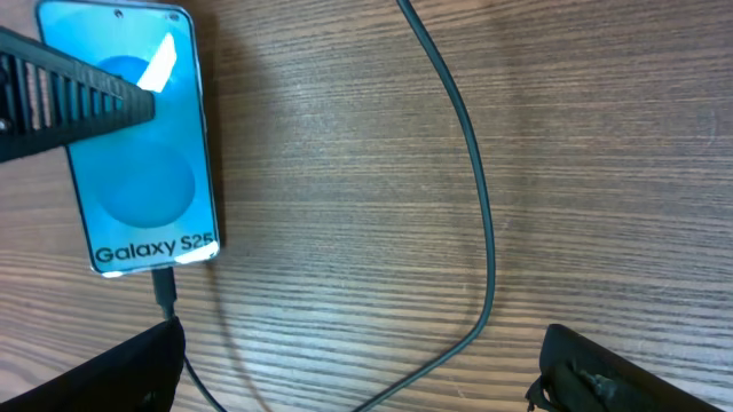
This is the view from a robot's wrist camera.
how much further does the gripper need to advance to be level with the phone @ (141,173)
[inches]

4.7 in

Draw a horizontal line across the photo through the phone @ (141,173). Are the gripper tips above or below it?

below

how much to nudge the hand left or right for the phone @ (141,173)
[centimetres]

12.2 cm to the left

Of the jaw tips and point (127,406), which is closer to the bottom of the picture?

point (127,406)

